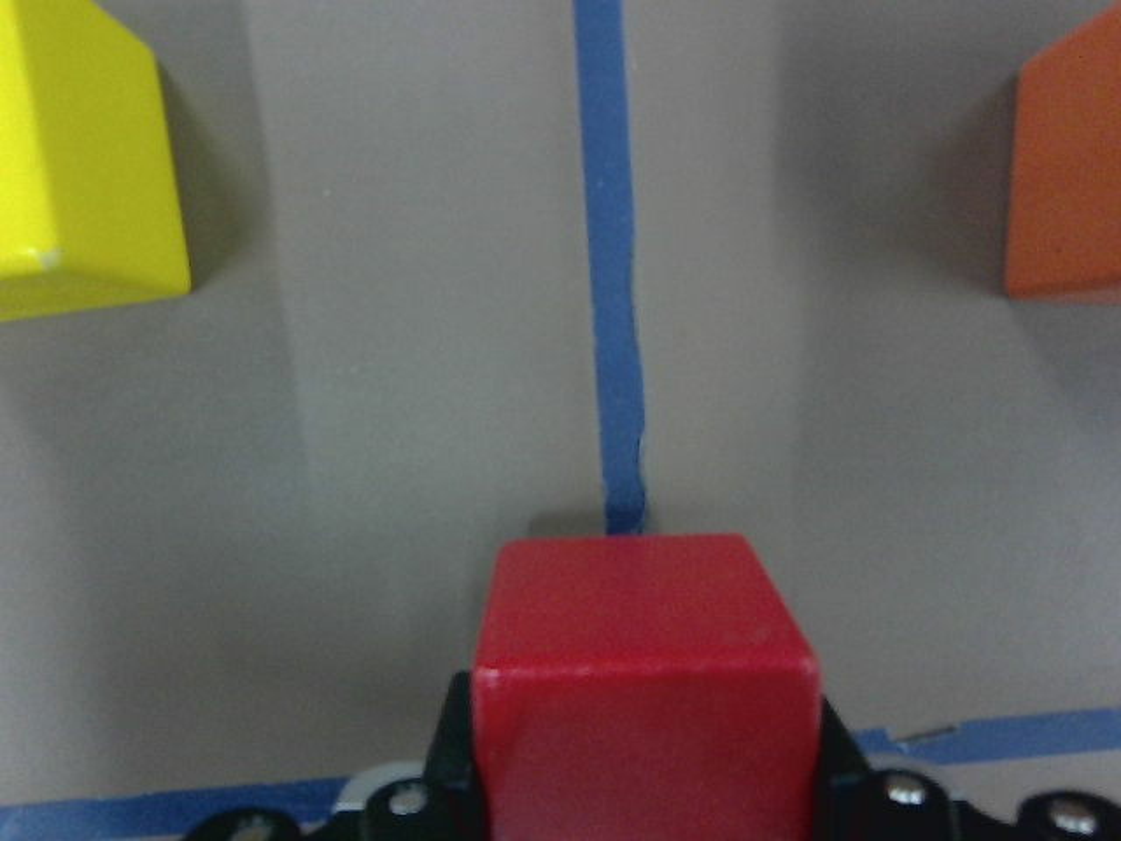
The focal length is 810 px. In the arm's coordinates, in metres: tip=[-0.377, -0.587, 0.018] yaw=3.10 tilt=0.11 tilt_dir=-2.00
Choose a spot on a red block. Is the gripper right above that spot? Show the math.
Red block: pixel (648, 684)
Spot straight below the gripper: (628, 715)
Error right in the image ≈ -0.002 m
Error up in the image ≈ 0.021 m
Image right, in the arm's axes = (cos(yaw), sin(yaw)) = (cos(3.10), sin(3.10)) = (-0.999, 0.042)
Image up, in the arm's axes = (-sin(yaw), cos(yaw)) = (-0.042, -0.999)
Move = error right · image right + error up · image up = -0.002 · (-0.999, 0.042) + 0.021 · (-0.042, -0.999) = (0.001, -0.021) m
Target = tip + move = (-0.377, -0.587) + (0.001, -0.021) = (-0.376, -0.608) m
Length of the move = √(0.001² + (-0.021)²) = 0.021 m
Lined up (within 0.02 m)? 0.021 ≥ 0.02, so no
